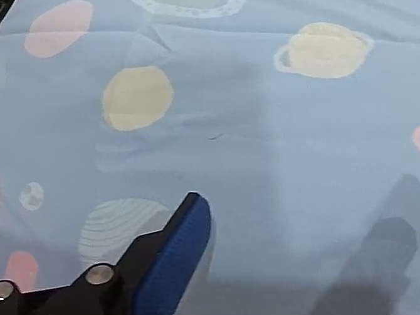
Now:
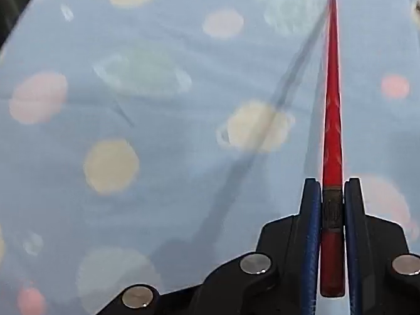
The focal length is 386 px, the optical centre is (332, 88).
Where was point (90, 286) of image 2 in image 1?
[96, 245]
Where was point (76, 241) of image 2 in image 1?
[85, 191]
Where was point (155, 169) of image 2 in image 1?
[193, 100]
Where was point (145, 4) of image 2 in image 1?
out of view
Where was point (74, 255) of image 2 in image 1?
[81, 209]
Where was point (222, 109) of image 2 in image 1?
[281, 30]
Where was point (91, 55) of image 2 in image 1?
out of view
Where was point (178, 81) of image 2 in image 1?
[228, 2]
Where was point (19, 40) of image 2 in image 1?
out of view
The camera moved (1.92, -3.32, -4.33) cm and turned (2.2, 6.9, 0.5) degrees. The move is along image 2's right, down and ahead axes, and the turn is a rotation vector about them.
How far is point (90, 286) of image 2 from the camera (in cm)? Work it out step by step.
Match in image 1: (96, 245)
Lens distortion: too large to triangulate
Depth ≈ 14.9 cm
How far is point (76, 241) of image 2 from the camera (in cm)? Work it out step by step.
Match in image 1: (85, 191)
Lens distortion: too large to triangulate
Depth ≈ 16.1 cm
